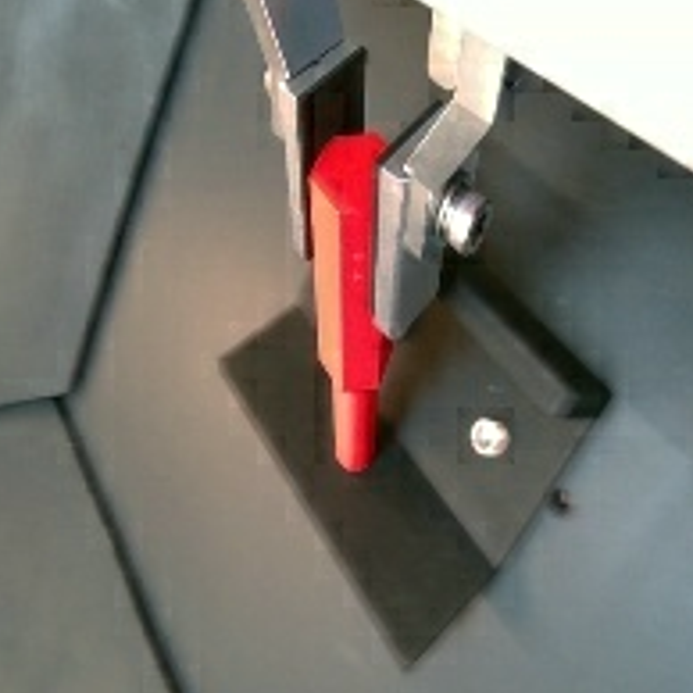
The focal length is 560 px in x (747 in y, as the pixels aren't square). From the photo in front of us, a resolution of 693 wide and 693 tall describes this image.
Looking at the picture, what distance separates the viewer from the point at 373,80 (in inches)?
9.32

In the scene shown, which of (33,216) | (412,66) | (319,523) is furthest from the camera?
(33,216)

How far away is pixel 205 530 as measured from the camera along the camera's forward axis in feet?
0.957

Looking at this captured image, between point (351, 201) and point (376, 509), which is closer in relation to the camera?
point (351, 201)

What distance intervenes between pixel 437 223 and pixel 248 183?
7.46 inches

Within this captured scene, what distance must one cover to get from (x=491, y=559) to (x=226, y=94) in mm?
218

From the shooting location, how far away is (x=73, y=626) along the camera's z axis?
31.3 cm

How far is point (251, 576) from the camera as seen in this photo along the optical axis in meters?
0.269

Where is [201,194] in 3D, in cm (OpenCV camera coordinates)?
(-7.9, -6.2, 30.5)

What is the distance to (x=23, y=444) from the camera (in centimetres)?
37.5

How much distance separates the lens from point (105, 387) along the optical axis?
0.359 meters

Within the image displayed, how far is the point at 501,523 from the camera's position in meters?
0.187

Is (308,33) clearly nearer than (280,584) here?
Yes

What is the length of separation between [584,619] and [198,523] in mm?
197

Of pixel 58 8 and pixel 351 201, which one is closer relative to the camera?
pixel 351 201

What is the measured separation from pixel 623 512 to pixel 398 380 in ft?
0.275

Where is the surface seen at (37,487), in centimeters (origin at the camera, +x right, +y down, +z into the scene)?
(-20.4, 7.0, 35.8)

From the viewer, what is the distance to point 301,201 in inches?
5.53

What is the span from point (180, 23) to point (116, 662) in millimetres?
270

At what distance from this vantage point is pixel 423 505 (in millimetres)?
200

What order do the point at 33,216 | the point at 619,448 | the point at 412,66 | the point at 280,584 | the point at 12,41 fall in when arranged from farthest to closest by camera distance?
the point at 33,216, the point at 12,41, the point at 280,584, the point at 412,66, the point at 619,448

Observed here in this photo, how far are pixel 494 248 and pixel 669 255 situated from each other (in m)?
0.055

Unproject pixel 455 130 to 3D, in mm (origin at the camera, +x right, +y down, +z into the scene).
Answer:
(21, -31, 107)
